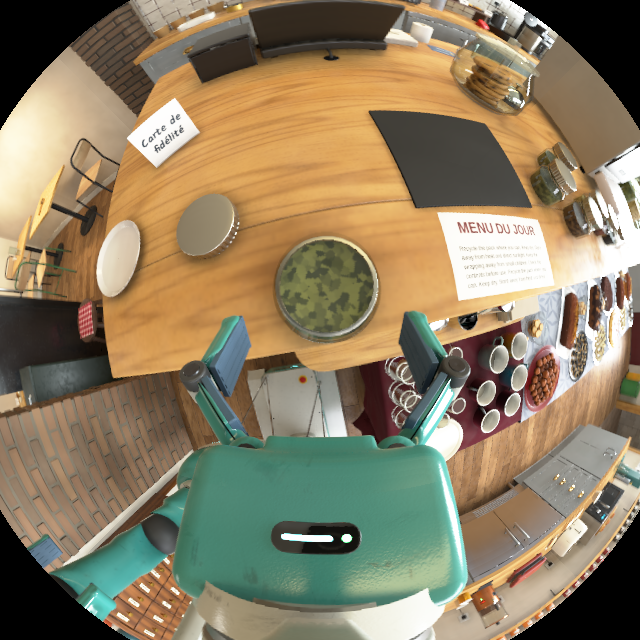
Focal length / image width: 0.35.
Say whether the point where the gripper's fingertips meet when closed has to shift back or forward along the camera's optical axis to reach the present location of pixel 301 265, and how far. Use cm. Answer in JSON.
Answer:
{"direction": "forward", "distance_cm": 4.4}

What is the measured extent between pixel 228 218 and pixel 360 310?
0.16 meters

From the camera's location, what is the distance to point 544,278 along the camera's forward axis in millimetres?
198

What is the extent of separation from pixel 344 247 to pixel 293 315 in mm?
70

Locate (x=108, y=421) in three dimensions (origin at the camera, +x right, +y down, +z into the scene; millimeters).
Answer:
(-1131, 543, 727)

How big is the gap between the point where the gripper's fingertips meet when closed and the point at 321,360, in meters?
0.42

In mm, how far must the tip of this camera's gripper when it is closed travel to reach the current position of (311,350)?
421

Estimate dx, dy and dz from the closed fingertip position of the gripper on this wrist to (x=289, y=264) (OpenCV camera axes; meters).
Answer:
(-0.028, -0.051, 0.044)

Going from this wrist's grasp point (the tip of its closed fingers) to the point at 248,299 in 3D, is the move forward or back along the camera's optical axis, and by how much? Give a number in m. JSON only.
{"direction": "forward", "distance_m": 0.077}

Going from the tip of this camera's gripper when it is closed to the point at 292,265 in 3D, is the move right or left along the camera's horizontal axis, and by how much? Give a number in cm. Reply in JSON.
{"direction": "left", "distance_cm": 2.5}

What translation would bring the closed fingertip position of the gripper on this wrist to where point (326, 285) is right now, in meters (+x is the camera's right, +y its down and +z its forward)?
(0.003, -0.033, 0.043)

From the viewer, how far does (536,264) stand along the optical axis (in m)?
0.20

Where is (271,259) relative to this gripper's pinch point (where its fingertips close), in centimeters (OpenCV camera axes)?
(-5.0, -6.5, 7.6)

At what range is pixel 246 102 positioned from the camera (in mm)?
217

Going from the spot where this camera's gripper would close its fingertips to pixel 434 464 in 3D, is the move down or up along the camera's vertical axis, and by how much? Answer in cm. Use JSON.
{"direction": "down", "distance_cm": 3.1}

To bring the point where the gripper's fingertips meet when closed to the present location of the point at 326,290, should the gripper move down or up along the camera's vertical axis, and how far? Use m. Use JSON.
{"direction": "up", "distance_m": 0.029}

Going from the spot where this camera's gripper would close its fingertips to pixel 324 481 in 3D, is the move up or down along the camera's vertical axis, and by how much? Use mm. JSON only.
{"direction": "down", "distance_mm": 32}

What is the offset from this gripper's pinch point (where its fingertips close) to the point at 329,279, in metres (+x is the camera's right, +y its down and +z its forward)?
(0.005, -0.038, 0.043)

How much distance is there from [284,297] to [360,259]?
7.0 centimetres

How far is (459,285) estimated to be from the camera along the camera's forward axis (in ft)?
0.67
